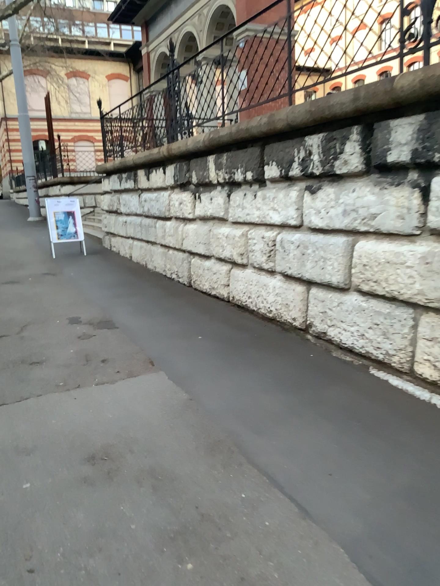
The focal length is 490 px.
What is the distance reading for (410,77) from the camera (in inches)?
118

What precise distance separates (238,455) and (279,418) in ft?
1.55

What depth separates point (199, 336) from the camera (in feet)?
15.0

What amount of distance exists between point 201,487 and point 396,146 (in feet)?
8.15

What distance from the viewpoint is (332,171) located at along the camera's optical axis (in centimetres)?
395

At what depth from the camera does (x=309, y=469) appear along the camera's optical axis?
2455 millimetres

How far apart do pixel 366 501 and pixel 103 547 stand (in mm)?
1154

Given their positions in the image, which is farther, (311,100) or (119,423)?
(311,100)

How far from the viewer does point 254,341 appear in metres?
4.38

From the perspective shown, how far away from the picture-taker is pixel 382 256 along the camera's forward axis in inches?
136

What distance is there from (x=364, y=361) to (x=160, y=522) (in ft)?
7.04

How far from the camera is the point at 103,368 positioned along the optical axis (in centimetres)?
388

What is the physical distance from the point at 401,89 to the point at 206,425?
7.90ft

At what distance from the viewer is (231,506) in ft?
7.25

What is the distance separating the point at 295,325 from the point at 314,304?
13.5 inches

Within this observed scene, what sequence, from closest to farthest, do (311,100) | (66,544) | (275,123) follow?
(66,544), (311,100), (275,123)

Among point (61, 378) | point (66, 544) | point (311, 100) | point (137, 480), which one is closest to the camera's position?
point (66, 544)

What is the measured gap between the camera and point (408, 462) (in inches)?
97.6

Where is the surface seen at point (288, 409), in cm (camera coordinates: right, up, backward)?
(44, -78, -309)

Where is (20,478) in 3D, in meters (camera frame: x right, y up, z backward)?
(-0.99, -0.96, -2.45)

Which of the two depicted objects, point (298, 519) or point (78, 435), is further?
point (78, 435)

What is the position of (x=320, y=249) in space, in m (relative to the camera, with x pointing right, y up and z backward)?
(0.85, 0.31, -4.08)
